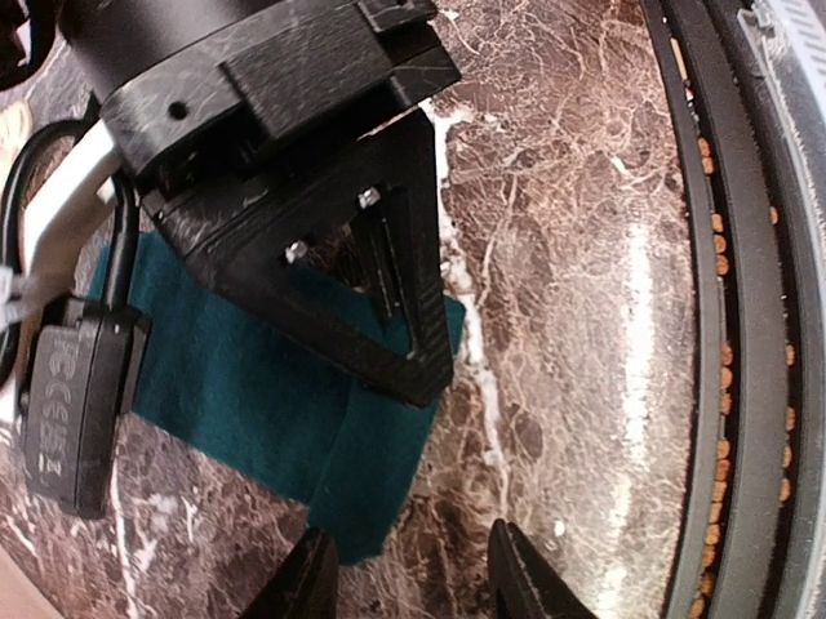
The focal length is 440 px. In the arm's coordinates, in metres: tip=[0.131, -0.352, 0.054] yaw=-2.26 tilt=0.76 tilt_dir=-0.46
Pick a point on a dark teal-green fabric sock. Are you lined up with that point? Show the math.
Dark teal-green fabric sock: at (227, 386)
Where the gripper would land, going straight down: (442, 513)
Error right in the image ≈ -0.080 m
Error up in the image ≈ 0.045 m
Image right, in the arm's axes = (cos(yaw), sin(yaw)) = (cos(-2.26), sin(-2.26)) = (-0.636, -0.772)
Image up, in the arm's axes = (-sin(yaw), cos(yaw)) = (0.772, -0.636)
Move = error right × image right + error up × image up = -0.080 × (-0.636, -0.772) + 0.045 × (0.772, -0.636) = (0.086, 0.033) m
Goal = tip + move = (0.131, -0.352) + (0.086, 0.033) = (0.217, -0.319) m
Distance to move = √(0.086² + 0.033²) = 0.092 m
Lined up (within 0.02 m)? 0.092 ≥ 0.02, so no
